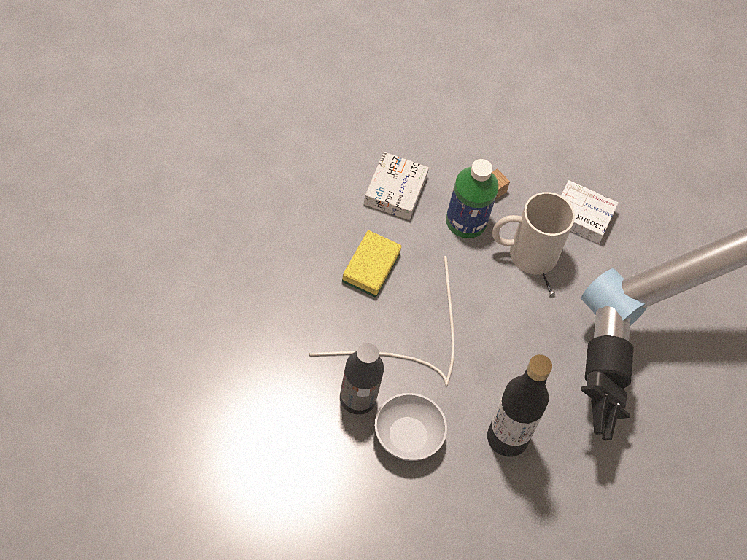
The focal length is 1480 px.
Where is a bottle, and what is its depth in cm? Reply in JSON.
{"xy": [472, 200], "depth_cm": 216.0}
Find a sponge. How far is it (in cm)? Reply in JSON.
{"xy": [371, 263], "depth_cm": 218.1}
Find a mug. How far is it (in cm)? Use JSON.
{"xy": [534, 243], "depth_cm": 215.8}
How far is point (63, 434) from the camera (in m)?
2.024
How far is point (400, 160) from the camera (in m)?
2.275
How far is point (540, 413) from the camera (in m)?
1.966
